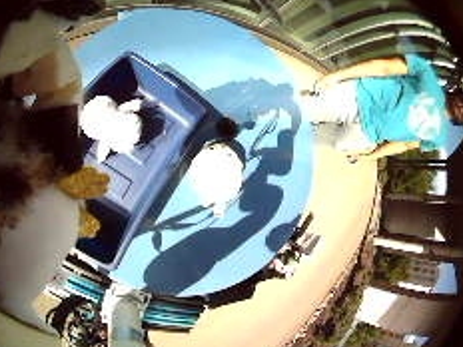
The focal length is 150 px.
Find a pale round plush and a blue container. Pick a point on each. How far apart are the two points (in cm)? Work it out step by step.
Pale round plush: pixel (216, 170), depth ≈ 32.7 cm
Blue container: pixel (142, 174), depth ≈ 34.3 cm
Difference across the image ≈ 17.7 cm
Depth difference = 34.3 − 32.7 = 1.6 cm
Straight-line distance = √(difference across the image² + depth difference²) = √(17.7² + 1.6²) = 17.8 cm
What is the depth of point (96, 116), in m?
0.226
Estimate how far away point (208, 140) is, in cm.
42.1
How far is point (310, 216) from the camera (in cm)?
205.9
